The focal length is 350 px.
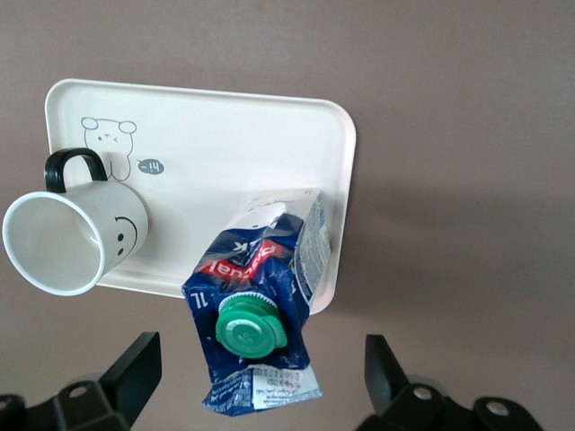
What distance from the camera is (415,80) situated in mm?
305

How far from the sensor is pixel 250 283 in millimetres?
184

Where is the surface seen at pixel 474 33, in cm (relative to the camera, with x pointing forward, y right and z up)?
(28.9, 15.5, 15.4)

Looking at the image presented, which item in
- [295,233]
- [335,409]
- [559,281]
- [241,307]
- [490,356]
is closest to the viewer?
[241,307]

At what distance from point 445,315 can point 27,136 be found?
482 millimetres

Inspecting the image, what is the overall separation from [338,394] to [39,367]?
394mm

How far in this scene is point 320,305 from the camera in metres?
0.369

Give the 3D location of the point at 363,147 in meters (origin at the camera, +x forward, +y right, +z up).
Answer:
(0.327, 0.069, 0.065)

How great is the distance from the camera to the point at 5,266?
0.418 m

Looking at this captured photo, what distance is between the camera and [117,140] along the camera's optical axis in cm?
35.4

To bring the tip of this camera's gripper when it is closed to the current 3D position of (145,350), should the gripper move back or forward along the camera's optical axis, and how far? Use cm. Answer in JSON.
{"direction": "back", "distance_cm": 3.0}

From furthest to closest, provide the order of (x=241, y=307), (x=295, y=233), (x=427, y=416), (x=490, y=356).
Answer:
(x=490, y=356) → (x=295, y=233) → (x=241, y=307) → (x=427, y=416)

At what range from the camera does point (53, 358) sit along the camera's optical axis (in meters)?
0.452

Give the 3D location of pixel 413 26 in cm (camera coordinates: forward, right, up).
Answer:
(29.3, 10.5, 16.2)

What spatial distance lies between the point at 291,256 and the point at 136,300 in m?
0.292

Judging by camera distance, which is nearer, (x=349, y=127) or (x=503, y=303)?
(x=349, y=127)

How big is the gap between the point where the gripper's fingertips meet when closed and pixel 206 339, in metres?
0.035

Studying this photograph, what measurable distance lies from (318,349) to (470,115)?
28.9 centimetres

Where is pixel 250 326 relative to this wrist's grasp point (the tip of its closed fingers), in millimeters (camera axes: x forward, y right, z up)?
(1, -8, 8)

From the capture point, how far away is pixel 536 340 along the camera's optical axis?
361 millimetres

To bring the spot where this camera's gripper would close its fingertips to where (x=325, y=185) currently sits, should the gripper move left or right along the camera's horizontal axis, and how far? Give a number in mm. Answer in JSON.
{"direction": "right", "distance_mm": 46}

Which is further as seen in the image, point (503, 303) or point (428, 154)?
point (503, 303)

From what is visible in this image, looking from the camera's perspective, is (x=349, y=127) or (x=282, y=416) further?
(x=282, y=416)

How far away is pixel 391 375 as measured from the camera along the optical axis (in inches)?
4.57

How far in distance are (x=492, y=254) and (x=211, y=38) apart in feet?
1.112

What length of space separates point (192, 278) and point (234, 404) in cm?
7.0

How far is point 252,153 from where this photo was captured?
340 millimetres
